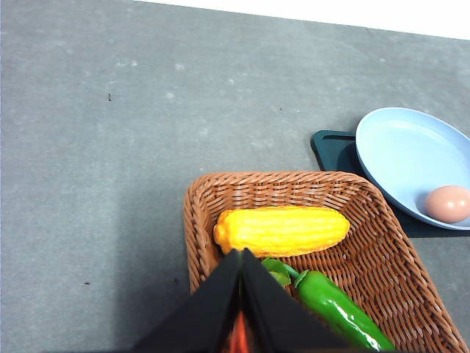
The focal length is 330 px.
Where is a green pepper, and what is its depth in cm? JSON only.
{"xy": [341, 309], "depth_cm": 27.1}
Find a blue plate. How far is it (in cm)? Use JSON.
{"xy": [400, 151], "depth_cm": 48.6}
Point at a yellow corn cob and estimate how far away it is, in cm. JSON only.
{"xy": [283, 230], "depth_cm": 29.1}
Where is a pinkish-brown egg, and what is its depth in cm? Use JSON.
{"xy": [448, 204], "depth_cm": 39.0}
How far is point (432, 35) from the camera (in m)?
0.81
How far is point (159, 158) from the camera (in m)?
0.39
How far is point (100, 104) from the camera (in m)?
0.43
